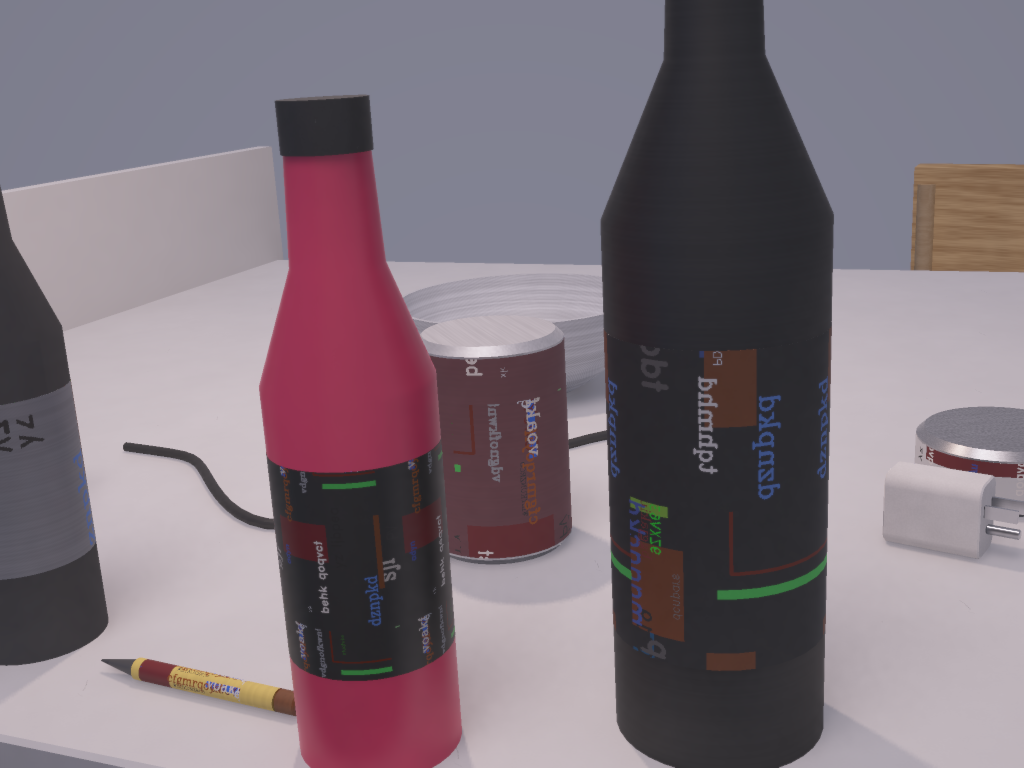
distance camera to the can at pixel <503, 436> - 22.2 inches.
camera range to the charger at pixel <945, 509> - 22.1 inches.
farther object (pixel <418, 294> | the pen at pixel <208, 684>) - Pixel <418, 294>.
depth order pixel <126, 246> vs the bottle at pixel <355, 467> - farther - Pixel <126, 246>.
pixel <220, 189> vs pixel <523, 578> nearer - Pixel <523, 578>.
